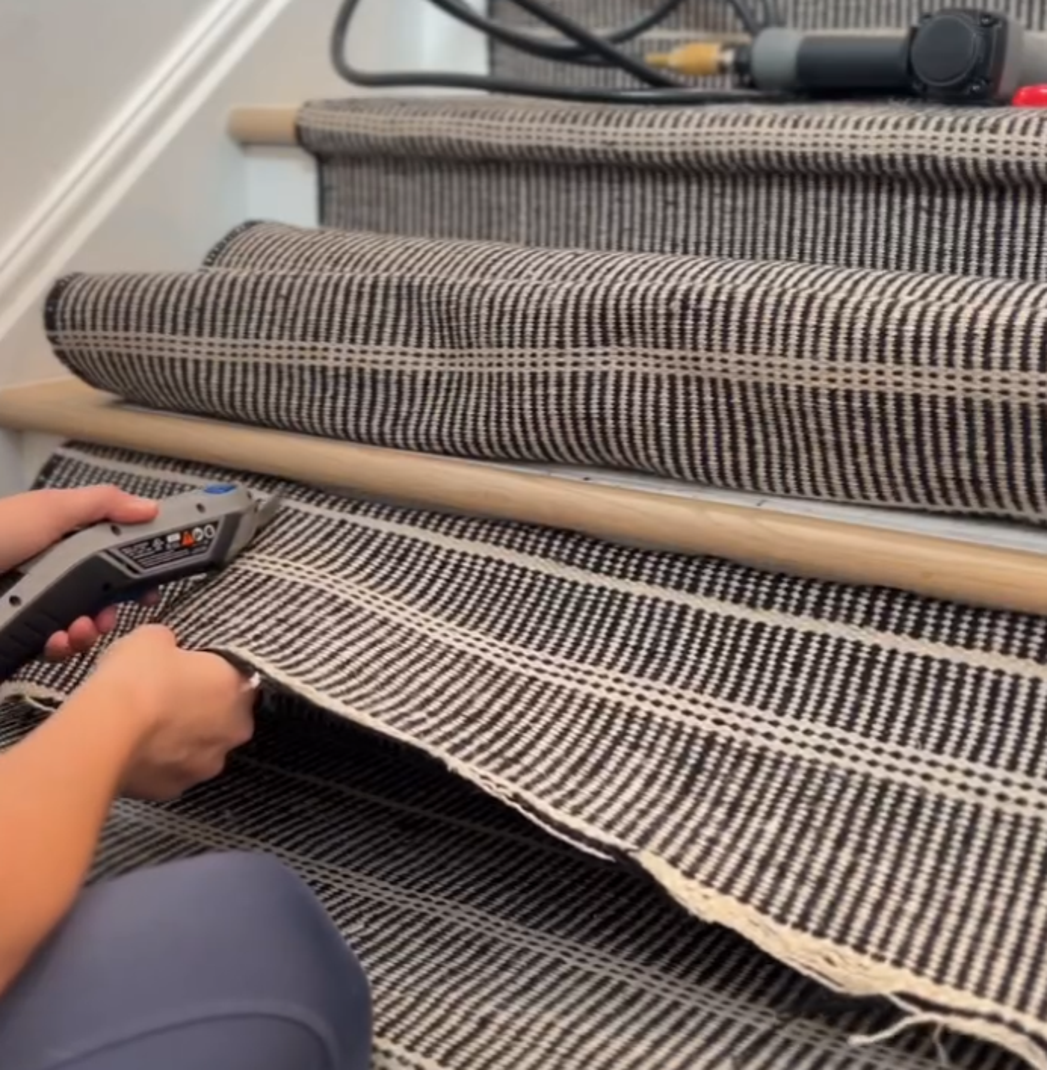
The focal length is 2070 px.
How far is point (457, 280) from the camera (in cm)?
153.4
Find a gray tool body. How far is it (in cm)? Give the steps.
Location: (902, 59)
Opposite edges: (736, 65), (1044, 56)
Apparent size = sqrt((1044 - 736)**2 + (65 - 56)**2) = 308 px
True size ~ 25.0 cm
Depth = focal length * true size / apparent size = 2070 * 25.0 / 308 = 168.0 cm
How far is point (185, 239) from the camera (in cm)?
196.7
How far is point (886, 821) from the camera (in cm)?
126.2
